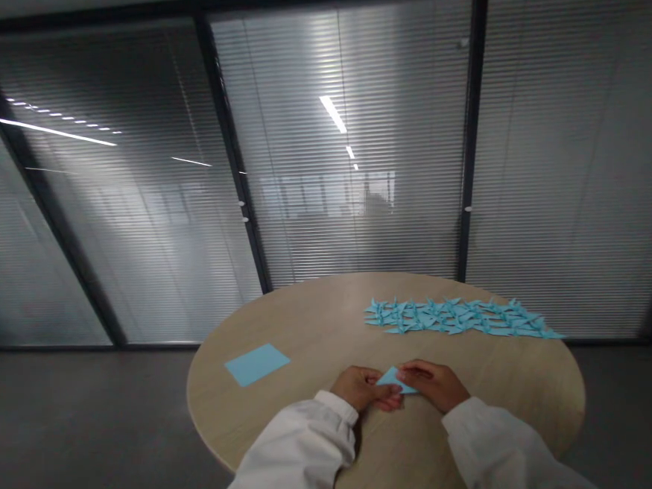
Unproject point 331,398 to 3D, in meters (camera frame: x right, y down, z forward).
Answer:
(0.008, 0.278, 0.315)

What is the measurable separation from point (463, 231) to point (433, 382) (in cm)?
106.9

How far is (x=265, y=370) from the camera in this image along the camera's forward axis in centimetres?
48.0

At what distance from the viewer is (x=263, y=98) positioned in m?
2.828

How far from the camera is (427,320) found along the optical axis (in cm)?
57.5

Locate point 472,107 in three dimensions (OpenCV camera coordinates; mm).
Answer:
(619, -766, 955)

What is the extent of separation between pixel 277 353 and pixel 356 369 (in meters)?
0.233

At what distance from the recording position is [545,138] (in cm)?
100.2

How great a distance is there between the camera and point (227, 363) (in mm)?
514

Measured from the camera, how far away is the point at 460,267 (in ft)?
3.991

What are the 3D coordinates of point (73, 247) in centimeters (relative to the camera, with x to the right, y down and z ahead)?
(-152.7, 2.9, 167.8)

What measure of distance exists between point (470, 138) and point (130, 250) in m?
2.101

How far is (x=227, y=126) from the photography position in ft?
3.940

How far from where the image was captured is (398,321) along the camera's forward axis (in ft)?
1.940

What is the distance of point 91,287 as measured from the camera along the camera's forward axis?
1.730 m
